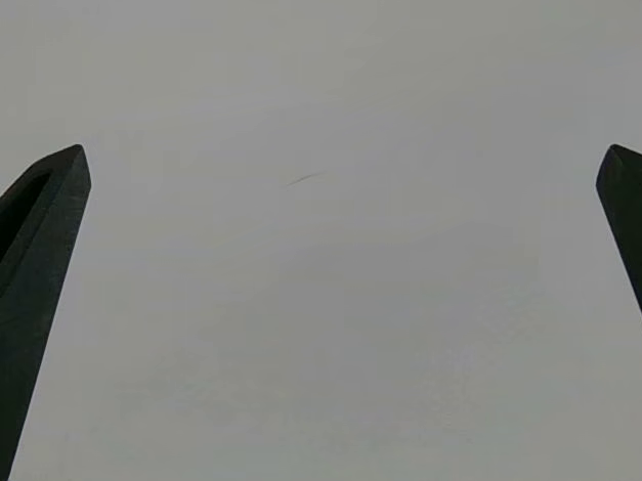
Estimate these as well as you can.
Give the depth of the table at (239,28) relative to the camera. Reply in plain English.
The estimated depth of the table at (239,28) from the camera is 0.441 meters.
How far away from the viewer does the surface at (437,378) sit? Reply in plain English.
The surface at (437,378) lies at roughly 0.281 meters from the camera.
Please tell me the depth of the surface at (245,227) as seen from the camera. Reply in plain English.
In camera coordinates, the surface at (245,227) has a depth of 0.332 meters.
